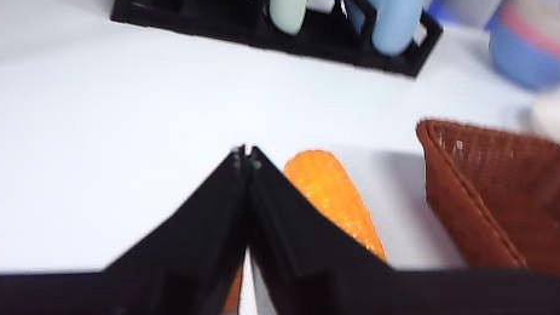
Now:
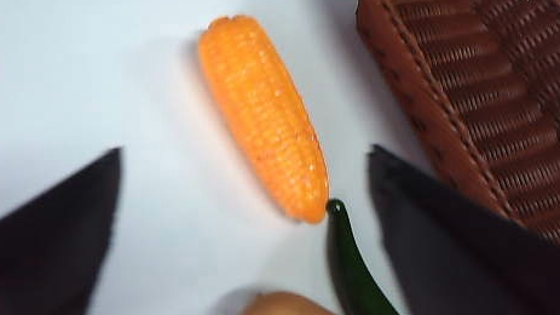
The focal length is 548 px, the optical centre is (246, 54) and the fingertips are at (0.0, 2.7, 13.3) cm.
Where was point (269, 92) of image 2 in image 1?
[340, 200]
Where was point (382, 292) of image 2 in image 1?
out of view
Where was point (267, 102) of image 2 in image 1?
[338, 207]
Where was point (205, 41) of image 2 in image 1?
[290, 163]
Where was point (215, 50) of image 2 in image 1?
[298, 168]
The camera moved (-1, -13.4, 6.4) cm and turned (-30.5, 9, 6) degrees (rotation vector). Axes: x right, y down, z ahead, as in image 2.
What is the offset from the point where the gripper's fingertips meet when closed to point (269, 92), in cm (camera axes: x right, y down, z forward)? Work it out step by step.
Match in image 1: (340, 200)
Lens distortion: small
Without the rotation = (340, 200) rotated by (30.5, -9, -6) degrees = (250, -105)
Shift in y = -105 - 92 = -197 px
Pixels from centre = -105 - 54 = -159 px
Depth = (focal length · move down - pixels from centre · move ahead) / shift = (548 · (-13.4) - (-159) · 6.4) / (-197) = (-7343.2 - (-1017.6)) / (-197) = -6325.6 / (-197) = 32.1 cm
Right of the camera = (x - centre x) · depth / focal length = (269 - 246) · 32.1 / 548 = 1.3 cm
Down from the camera = (y - centre y) · depth / focal length = (92 - 54) · 32.1 / 548 = 2.2 cm
From the fingertips = (right, down, depth) - fingertips = (1.3, 2.2, 32.1) - (0.0, 2.7, 13.3) = (1.3, -0.5, 18.8) cm
Between the fingers? no
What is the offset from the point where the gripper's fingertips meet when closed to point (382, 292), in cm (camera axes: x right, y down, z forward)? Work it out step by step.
Match in image 1: out of view, so can't triangulate
Depth by eye ≈ 30.5 cm
Right of the camera = (x - centre x) · depth / focal length = (382 - 246) · 30.5 / 548 = 7.6 cm
Down from the camera = (y - centre y) · depth / focal length = (292 - 54) · 30.5 / 548 = 13.2 cm
From the fingertips = (right, down, depth) - fingertips = (7.6, 13.2, 30.5) - (0.0, 2.7, 13.3) = (7.6, 10.5, 17.2) cm
Between the fingers? no
